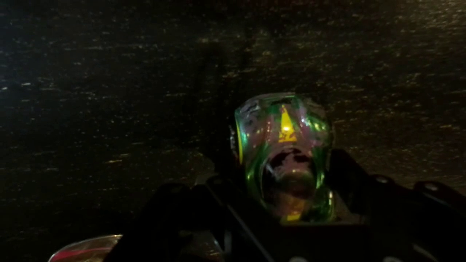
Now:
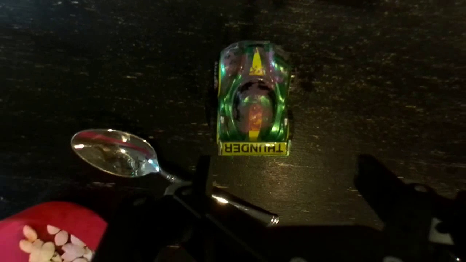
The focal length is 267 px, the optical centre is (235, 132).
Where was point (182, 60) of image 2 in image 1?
[177, 127]
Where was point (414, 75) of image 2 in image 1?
[444, 92]
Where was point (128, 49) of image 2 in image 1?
[106, 128]
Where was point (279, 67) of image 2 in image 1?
[314, 126]
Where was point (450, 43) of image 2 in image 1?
out of view
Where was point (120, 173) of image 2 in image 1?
out of view
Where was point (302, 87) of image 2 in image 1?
hidden
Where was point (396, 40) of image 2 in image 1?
[417, 59]
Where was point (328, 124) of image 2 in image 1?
[361, 165]
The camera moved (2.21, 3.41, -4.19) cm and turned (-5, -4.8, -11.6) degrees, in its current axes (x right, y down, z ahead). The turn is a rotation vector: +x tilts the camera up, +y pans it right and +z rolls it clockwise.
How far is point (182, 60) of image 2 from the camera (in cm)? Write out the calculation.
Same point in image 1: (177, 127)
Lens distortion: small
Corrected for the turn = (177, 127) rotated by (5, 4.8, 11.6) degrees = (204, 95)
Parallax in y = 95 - 60 = 35 px
Pixels from centre = 95 - 132 = -37 px
Depth = (focal length × move down - pixels from centre × move ahead) / parallax = (267 × 3.41 - (-37) × (-4.19)) / 35 = (910.47 - 155.03) / 35 = 755.44 / 35 = 21.6 cm
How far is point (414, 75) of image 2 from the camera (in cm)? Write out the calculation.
Same point in image 1: (444, 92)
Lens distortion: small
Corrected for the turn = (444, 92) rotated by (5, 4.8, 11.6) degrees = (492, 113)
Parallax in x = 492 - 414 = 78 px
Pixels from centre = 492 - 235 = 257 px
Depth = (focal length × move right - pixels from centre × move ahead) / parallax = (267 × 2.21 - 257 × (-4.19)) / 78 = (590.07 - (-1076.83)) / 78 = 1666.9 / 78 = 21.4 cm
